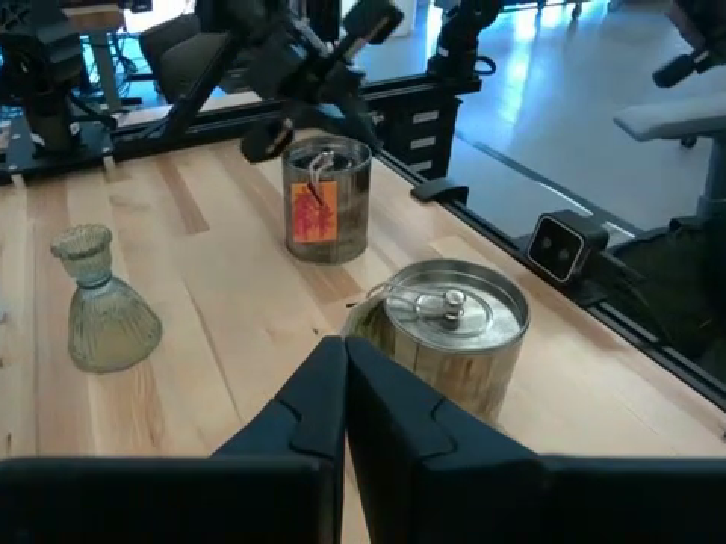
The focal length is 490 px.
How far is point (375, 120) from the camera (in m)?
0.803
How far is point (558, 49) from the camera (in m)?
4.196
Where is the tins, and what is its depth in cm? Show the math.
Position in the image: (449, 327)
Edge pixels: (385, 311), (516, 354)
Size in pixels = √((516 - 385)² + (354 - 311)²) = 138 px
Actual size ≈ 7.0 cm
Depth = focal length × actual size / size in pixels = 490 × 7.0 / 138 = 24.9 cm
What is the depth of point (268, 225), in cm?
52.2
